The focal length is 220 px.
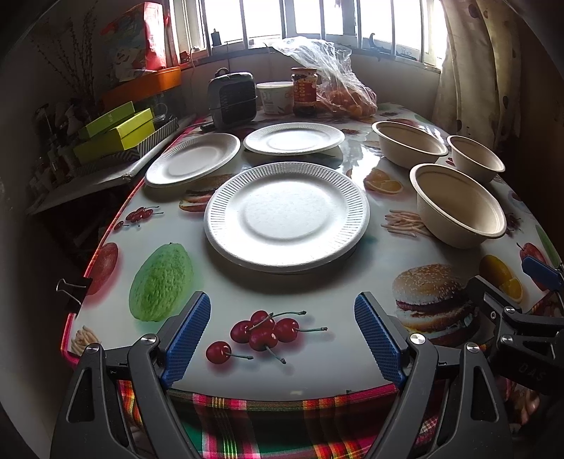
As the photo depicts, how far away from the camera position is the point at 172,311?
161 millimetres

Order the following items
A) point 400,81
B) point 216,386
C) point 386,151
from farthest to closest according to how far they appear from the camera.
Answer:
1. point 400,81
2. point 386,151
3. point 216,386

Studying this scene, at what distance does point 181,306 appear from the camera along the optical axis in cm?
16.4

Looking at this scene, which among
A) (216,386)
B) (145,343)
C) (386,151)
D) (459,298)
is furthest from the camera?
(386,151)

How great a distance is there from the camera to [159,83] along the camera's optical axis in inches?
18.83

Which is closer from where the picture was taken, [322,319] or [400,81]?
[322,319]

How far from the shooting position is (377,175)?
279mm

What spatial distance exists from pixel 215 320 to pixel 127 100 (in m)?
0.77

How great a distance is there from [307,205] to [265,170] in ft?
0.28

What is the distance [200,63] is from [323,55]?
466 millimetres

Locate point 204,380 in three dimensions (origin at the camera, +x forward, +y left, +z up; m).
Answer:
(0.122, 0.054, -0.101)

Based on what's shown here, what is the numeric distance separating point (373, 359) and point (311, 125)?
1.373 ft

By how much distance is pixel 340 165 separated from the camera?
0.989ft

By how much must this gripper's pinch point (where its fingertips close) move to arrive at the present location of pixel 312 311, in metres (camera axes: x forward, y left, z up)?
(0.024, -0.024, -0.021)

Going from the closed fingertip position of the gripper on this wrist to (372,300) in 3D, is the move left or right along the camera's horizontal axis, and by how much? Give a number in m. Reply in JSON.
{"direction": "right", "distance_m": 0.045}

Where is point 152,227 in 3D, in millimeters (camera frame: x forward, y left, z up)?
(238, 161, 12)

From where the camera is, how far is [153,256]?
206 millimetres

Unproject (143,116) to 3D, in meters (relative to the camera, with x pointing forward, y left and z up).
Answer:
(0.452, 0.386, 0.340)

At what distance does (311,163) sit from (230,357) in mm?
275

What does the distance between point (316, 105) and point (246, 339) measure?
0.57 meters

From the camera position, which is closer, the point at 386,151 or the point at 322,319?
the point at 322,319

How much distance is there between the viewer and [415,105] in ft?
2.12

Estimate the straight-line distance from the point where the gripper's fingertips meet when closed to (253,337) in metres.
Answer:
0.04

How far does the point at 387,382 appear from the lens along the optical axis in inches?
4.32

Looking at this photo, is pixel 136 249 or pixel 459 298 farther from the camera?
pixel 136 249

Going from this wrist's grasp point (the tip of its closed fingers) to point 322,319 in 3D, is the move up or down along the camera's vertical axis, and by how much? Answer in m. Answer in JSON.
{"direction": "down", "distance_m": 0.026}

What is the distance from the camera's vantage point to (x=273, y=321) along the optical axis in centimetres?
15.2
